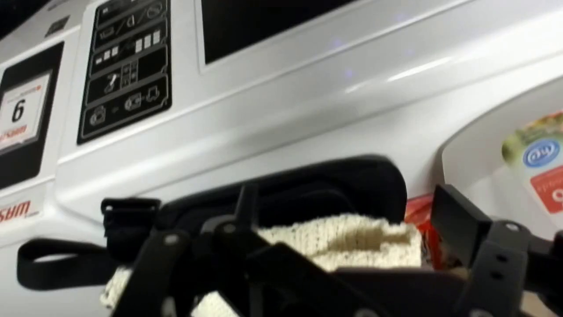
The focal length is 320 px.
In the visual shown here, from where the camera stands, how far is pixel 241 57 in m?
0.26

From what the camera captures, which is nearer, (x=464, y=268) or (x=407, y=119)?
(x=407, y=119)

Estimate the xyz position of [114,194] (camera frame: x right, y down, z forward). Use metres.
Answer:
(-0.154, 0.031, 0.292)

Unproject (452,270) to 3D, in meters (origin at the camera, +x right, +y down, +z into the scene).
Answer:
(0.170, 0.112, 0.328)

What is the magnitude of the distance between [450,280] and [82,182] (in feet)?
1.00

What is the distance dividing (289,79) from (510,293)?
0.20 meters

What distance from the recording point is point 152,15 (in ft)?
1.09

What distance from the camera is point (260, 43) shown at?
0.26 meters

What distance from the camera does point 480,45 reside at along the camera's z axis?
20.5 centimetres

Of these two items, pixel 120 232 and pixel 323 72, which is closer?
pixel 323 72

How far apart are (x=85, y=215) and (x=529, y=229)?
1.246 feet

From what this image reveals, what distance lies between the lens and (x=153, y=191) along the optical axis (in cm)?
29.6

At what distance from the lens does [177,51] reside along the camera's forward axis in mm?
297

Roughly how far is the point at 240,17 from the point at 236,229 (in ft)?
0.74

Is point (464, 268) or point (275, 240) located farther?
point (464, 268)

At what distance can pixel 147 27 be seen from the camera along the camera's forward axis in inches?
12.84

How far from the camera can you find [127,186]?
0.948 feet

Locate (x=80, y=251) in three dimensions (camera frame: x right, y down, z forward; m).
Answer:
(-0.232, 0.104, 0.367)

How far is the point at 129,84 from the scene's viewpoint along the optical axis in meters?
0.31

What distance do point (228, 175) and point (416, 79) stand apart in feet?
0.55

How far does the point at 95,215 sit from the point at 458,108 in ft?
1.12
